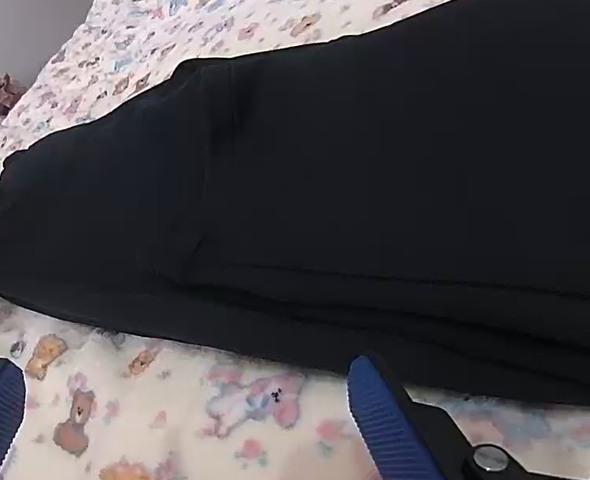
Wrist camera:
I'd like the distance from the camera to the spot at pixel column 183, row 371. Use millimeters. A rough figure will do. It's about 218 millimeters away.
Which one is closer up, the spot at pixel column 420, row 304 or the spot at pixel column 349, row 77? The spot at pixel column 420, row 304 is closest.
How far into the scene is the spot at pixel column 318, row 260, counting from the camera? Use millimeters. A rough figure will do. Around 207 millimeters.
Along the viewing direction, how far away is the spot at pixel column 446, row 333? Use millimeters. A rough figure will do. Its depth is about 159 millimeters.
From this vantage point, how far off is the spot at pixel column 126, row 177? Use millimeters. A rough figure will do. Roughly 310 millimeters from the viewpoint.
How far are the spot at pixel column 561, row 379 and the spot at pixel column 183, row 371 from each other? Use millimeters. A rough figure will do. About 162 millimeters, straight-line.
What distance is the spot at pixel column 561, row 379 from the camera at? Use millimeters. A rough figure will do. Somewhere near 126 millimeters.
